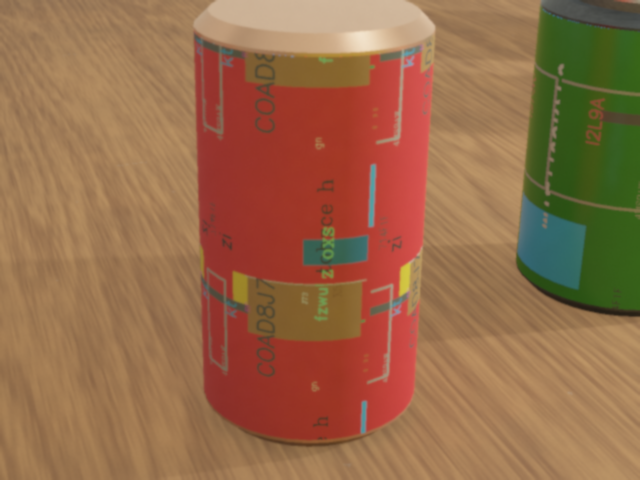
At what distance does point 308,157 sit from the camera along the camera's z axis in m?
0.284

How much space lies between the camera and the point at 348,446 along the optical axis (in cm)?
32.5

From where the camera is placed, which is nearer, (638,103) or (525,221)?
(638,103)

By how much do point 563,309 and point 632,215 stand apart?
4.6cm

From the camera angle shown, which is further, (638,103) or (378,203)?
(638,103)

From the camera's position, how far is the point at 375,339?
12.28 inches

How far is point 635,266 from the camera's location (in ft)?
1.285

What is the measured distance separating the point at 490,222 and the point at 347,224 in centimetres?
20.3

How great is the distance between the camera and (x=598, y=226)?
15.33 inches

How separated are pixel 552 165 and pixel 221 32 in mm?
157

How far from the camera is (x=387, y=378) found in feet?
1.053

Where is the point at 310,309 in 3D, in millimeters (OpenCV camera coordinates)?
(-3, 19, 302)

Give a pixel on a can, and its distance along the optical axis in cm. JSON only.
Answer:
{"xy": [311, 212], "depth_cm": 29.0}

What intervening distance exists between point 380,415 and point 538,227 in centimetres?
11.9

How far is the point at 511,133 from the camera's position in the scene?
1.972 feet

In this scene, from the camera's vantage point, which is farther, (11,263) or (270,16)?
(11,263)

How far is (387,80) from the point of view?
28.2 cm

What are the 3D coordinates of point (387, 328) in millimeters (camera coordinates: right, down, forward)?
(19, 25, 314)
